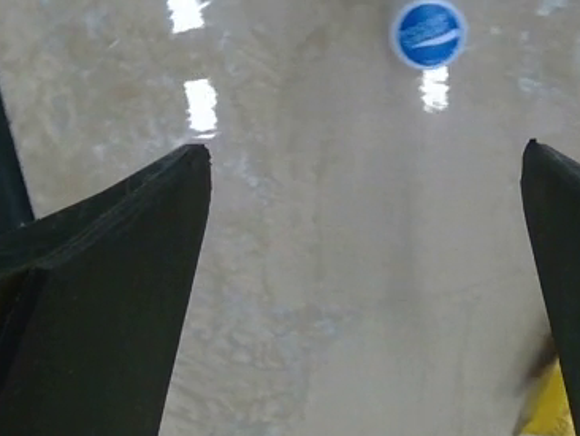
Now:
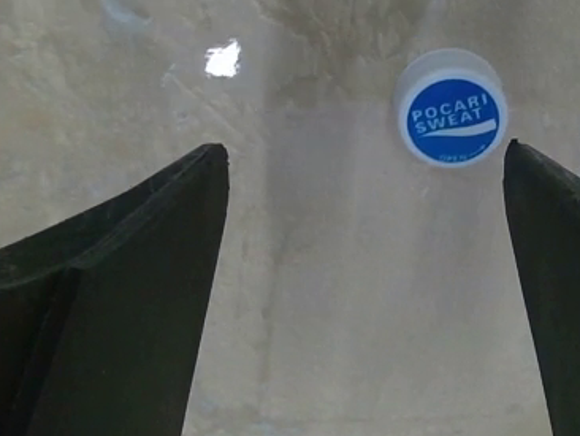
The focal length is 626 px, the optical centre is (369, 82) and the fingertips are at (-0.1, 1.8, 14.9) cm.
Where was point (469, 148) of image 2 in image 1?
[444, 51]
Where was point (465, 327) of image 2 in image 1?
[468, 204]
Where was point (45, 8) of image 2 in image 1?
[131, 6]
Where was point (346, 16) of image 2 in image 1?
out of view
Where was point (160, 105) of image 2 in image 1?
[219, 64]
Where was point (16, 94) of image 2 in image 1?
[113, 74]
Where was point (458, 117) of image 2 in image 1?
[433, 30]
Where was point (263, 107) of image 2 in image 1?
[294, 53]
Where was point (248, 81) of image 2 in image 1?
[281, 36]
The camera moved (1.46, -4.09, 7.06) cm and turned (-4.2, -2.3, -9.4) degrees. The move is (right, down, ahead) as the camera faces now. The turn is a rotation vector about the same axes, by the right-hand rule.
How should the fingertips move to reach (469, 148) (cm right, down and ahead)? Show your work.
Match in image 1: (444, 51)
Lens distortion: small
Corrected for the turn = (444, 51) rotated by (4.2, 2.3, 9.4) degrees = (478, 20)
Parallax in y = 20 - 148 = -128 px
Pixels from centre = 20 - 82 = -62 px
Depth = (focal length * move down - pixels from centre * move ahead) / parallax = (626 * (-4.09) - (-62) * 7.06) / (-128) = (-2560.34 - (-437.72)) / (-128) = -2122.62 / (-128) = 16.6 cm
Right of the camera = (x - centre x) * depth / focal length = (469 - 369) * 16.6 / 626 = 2.7 cm
Down from the camera = (y - centre y) * depth / focal length = (148 - 82) * 16.6 / 626 = 1.8 cm
From the fingertips = (right, down, depth) - fingertips = (2.7, 1.8, 16.6) - (-0.1, 1.8, 14.9) = (2.8, 0.0, 1.7) cm
Between the fingers? maybe
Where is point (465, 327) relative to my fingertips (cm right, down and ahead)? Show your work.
Match in image 1: (468, 204)
Lens distortion: small
Corrected for the turn = (468, 204) rotated by (4.2, 2.3, 9.4) degrees = (475, 174)
Parallax in y = 174 - 327 = -153 px
Pixels from centre = 174 - 82 = 92 px
Depth = (focal length * move down - pixels from centre * move ahead) / parallax = (626 * (-4.09) - 92 * 7.06) / (-153) = (-2560.34 - 649.52) / (-153) = -3209.86 / (-153) = 21.0 cm
Right of the camera = (x - centre x) * depth / focal length = (465 - 369) * 21.0 / 626 = 3.2 cm
Down from the camera = (y - centre y) * depth / focal length = (327 - 82) * 21.0 / 626 = 8.2 cm
From the fingertips = (right, down, depth) - fingertips = (3.2, 8.2, 21.0) - (-0.1, 1.8, 14.9) = (3.3, 6.4, 6.1) cm
Between the fingers? no
